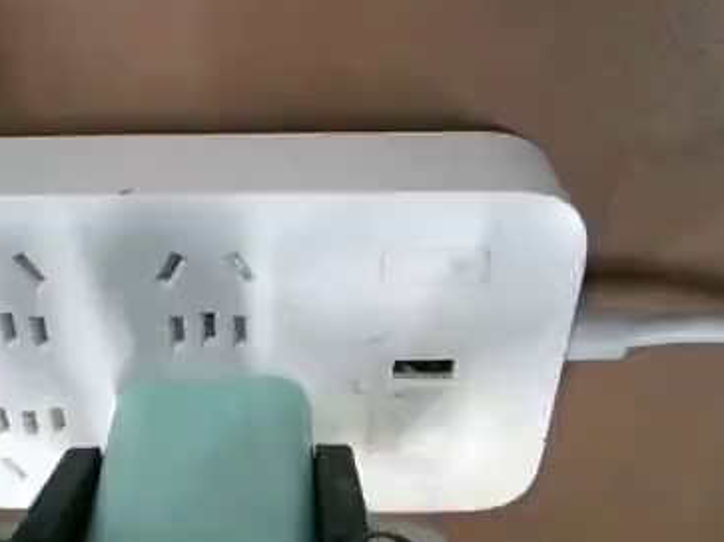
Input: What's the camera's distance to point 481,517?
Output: Estimated at 0.238 m.
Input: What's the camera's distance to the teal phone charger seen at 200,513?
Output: Estimated at 0.129 m.
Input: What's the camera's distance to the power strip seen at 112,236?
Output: Estimated at 0.139 m.
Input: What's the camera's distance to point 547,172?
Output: Estimated at 0.156 m.
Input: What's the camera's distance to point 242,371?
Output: Estimated at 0.160 m.
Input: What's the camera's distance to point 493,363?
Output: Estimated at 0.165 m.
